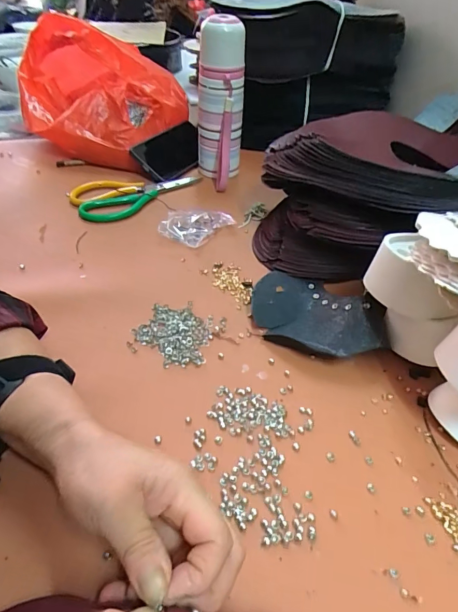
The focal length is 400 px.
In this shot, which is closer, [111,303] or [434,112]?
[111,303]

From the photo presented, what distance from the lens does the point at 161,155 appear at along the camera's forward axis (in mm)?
757

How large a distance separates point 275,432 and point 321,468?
44 millimetres

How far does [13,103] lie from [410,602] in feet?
3.438

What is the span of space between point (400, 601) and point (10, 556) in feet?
0.798

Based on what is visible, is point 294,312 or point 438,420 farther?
point 294,312

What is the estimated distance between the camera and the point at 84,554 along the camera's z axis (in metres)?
0.255

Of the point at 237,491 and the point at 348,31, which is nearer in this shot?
the point at 237,491

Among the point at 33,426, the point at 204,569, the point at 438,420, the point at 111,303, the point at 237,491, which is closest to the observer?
the point at 204,569

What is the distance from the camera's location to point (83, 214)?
1.764 feet

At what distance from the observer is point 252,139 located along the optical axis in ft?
2.327

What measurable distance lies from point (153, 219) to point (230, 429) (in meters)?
0.317

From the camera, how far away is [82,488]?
0.211 meters

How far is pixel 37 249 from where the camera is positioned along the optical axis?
1.588ft

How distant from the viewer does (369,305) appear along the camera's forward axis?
385 millimetres

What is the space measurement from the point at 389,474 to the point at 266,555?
113 mm

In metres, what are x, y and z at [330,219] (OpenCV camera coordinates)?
(0.111, -0.096, 0.442)

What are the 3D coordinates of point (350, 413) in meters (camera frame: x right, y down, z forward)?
(0.104, 0.091, 0.343)

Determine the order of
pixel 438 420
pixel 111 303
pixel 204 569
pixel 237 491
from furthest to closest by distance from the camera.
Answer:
pixel 111 303, pixel 438 420, pixel 237 491, pixel 204 569

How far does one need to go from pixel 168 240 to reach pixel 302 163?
184mm

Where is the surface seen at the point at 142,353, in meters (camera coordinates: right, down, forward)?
(-0.081, 0.045, 0.379)

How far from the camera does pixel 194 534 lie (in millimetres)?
208

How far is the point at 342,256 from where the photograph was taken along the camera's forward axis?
442 millimetres
